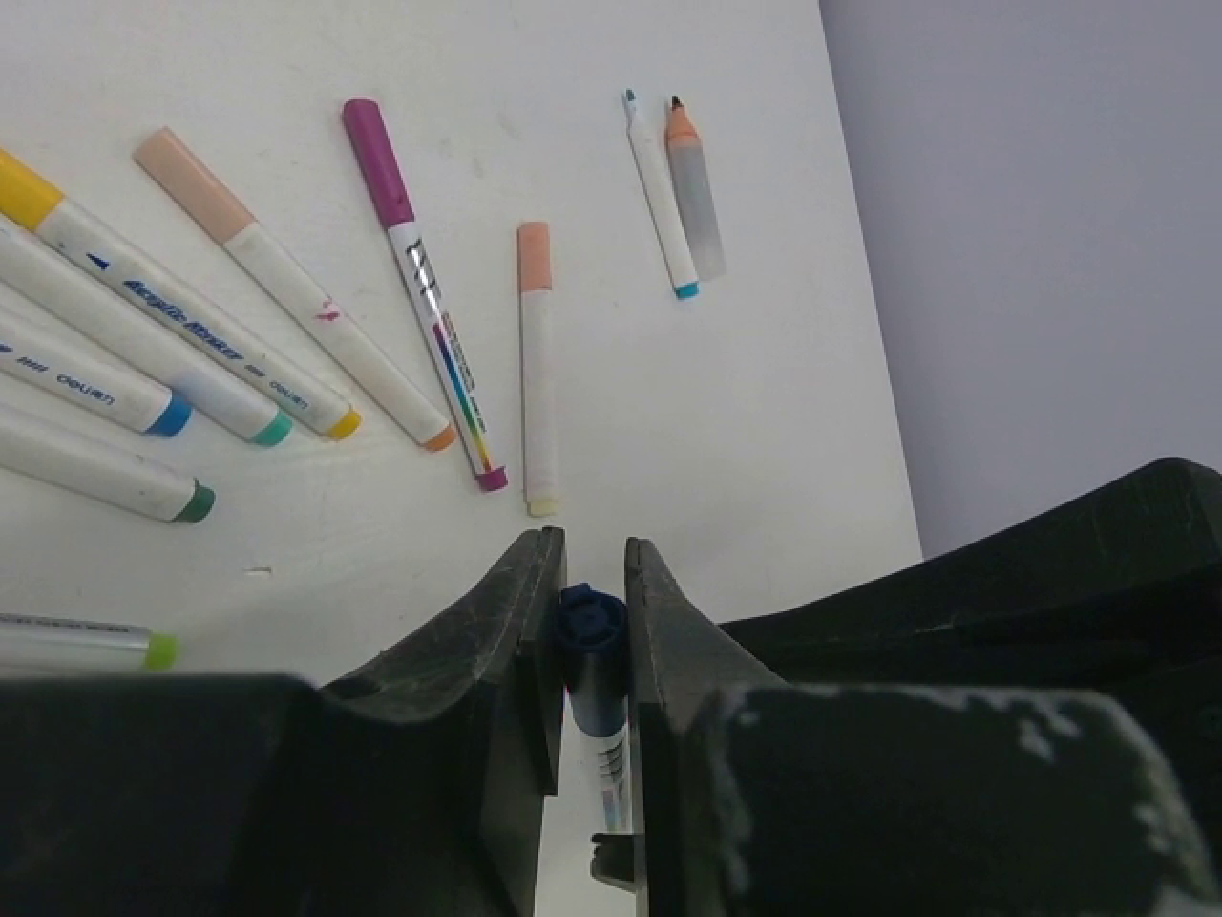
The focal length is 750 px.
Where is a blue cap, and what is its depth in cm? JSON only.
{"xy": [176, 415], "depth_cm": 19.2}
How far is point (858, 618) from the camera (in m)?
0.154
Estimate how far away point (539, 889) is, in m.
0.280
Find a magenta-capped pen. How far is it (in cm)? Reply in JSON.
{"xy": [363, 119], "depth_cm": 24.8}
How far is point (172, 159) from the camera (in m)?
0.199
